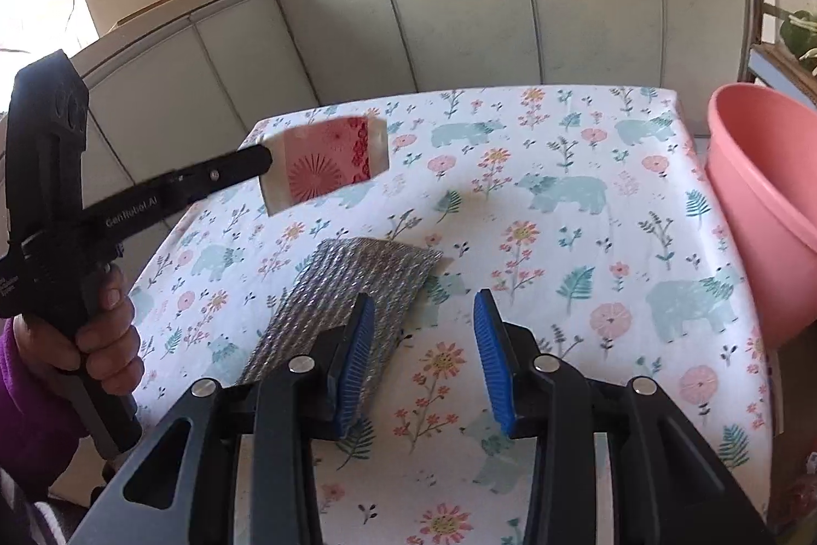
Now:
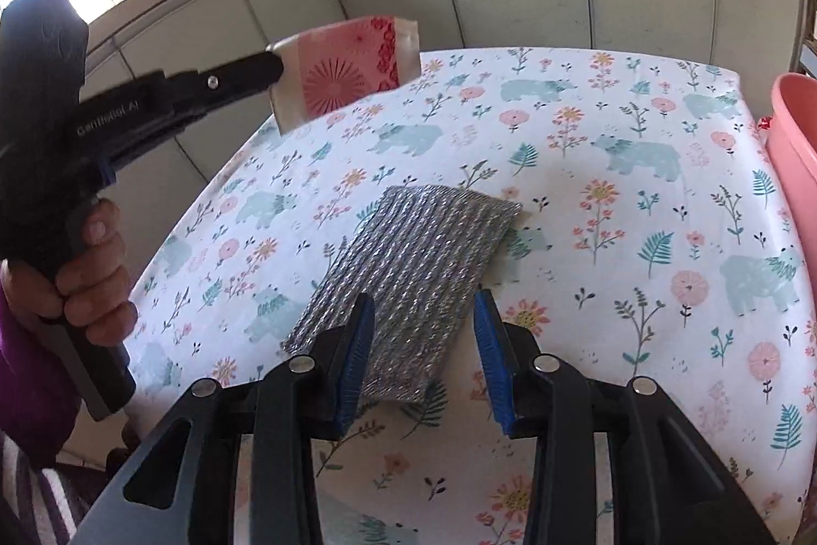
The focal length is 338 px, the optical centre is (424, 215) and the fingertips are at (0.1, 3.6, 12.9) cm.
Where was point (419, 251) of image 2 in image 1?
[347, 301]
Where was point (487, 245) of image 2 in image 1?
[407, 293]
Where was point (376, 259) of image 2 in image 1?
[309, 310]
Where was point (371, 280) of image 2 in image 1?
[305, 329]
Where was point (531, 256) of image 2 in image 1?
[450, 300]
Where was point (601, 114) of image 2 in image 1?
[527, 153]
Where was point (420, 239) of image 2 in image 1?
[348, 289]
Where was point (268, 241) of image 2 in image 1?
[220, 293]
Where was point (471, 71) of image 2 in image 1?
[406, 118]
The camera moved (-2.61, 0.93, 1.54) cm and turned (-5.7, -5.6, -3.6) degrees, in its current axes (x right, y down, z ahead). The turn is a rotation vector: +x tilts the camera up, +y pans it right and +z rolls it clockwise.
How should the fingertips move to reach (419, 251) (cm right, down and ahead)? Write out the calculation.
In image 1: (347, 301)
Lens distortion: too large to triangulate
Depth by eye ≈ 18.2 cm
Right of the camera = (x − centre x) × depth ÷ focal length = (419 − 424) × 18.2 ÷ 338 = -0.3 cm
Down from the camera = (y − centre y) × depth ÷ focal length = (251 − 215) × 18.2 ÷ 338 = 1.9 cm
Offset = (right, down, depth) − fingertips = (-0.3, 1.9, 18.2) − (0.1, 3.6, 12.9) = (-0.4, -1.7, 5.3) cm
Between the fingers? no
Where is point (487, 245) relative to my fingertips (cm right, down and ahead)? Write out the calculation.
In image 1: (407, 293)
Lens distortion: small
With the camera's turn undone = (407, 293) rotated by (5.7, 5.6, 3.6) degrees = (436, 258)
Disparity in x = 436 − 487 = -51 px
Pixels from centre = 436 − 424 = 12 px
Depth = (focal length × move right − pixels from centre × move ahead) ÷ disparity = (338 × (-2.61) − 12 × 1.54) ÷ (-51) = (-882.18 − 18.48) ÷ (-51) = -900.66 ÷ (-51) = 17.7 cm
Right of the camera = (x − centre x) × depth ÷ focal length = (487 − 424) × 17.7 ÷ 338 = 3.3 cm
Down from the camera = (y − centre y) × depth ÷ focal length = (245 − 215) × 17.7 ÷ 338 = 1.6 cm
Offset = (right, down, depth) − fingertips = (3.3, 1.6, 17.7) − (0.1, 3.6, 12.9) = (3.2, -2.0, 4.8) cm
Between the fingers? no
